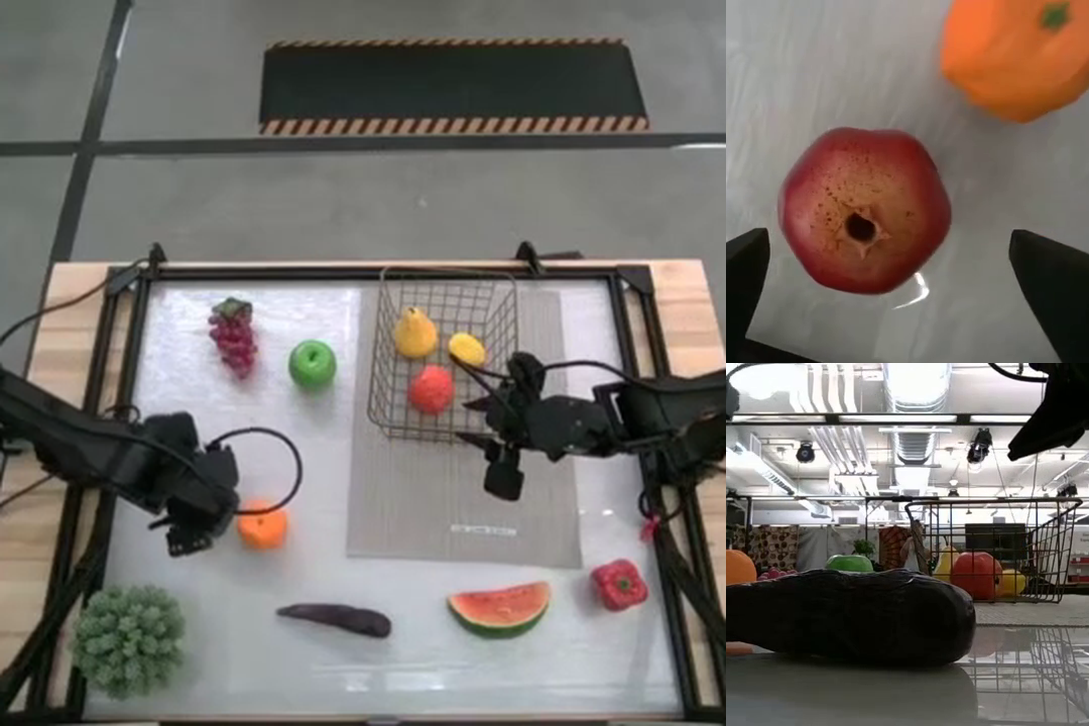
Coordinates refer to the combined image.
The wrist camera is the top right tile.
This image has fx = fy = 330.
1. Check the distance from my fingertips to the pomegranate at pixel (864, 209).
Close to 1.7 cm.
